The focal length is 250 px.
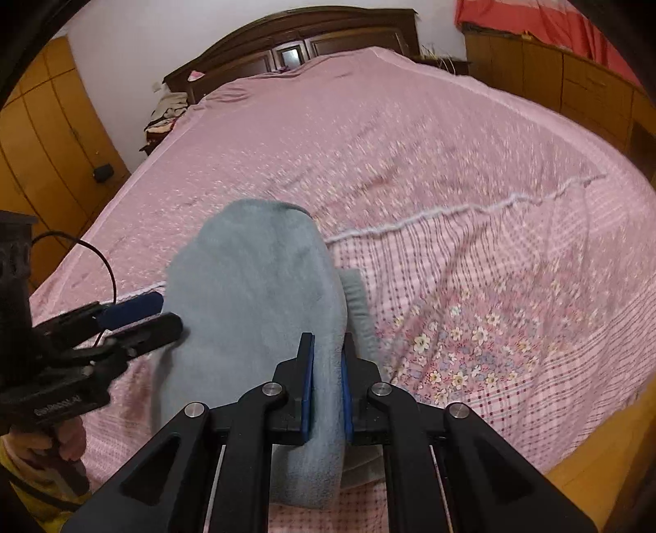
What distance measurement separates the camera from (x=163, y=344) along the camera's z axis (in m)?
0.113

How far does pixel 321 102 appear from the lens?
22.17 inches

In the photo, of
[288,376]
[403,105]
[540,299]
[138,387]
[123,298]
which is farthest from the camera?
[403,105]

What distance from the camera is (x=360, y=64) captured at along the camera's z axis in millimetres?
1035

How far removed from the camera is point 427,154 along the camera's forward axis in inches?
10.79

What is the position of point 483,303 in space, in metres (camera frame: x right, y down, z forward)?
(0.107, 0.021, 0.152)

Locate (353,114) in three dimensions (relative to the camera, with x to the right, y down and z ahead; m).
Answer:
(0.048, -0.318, 0.432)

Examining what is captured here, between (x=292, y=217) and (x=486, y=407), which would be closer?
(x=486, y=407)

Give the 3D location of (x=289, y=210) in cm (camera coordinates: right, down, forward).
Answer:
(-2.8, -4.4, 17.2)

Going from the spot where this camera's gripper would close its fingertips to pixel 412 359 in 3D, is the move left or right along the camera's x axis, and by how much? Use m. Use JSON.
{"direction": "right", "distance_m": 0.050}

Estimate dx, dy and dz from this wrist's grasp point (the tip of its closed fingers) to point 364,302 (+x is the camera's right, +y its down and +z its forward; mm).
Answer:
(23, -17, 40)

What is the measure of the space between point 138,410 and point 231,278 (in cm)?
16.9

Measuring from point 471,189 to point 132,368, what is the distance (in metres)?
0.394

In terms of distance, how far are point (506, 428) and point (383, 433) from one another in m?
0.104

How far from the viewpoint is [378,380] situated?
0.080 meters

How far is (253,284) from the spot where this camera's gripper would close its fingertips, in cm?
5.5

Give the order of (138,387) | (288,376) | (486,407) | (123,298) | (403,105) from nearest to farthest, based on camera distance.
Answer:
(288,376), (486,407), (138,387), (123,298), (403,105)

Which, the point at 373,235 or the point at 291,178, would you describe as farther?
the point at 291,178

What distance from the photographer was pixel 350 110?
1.490ft

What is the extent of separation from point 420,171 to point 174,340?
0.914ft

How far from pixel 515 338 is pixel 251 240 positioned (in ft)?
0.612

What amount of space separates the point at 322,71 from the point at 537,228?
1.450 meters

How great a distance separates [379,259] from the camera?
197 mm

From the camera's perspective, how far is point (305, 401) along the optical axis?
0.233 ft

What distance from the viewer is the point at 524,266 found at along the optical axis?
15.5 centimetres

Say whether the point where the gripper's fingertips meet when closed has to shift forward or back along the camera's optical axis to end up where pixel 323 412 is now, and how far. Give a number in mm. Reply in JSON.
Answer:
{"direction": "back", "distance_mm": 53}

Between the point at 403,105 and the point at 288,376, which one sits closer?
the point at 288,376
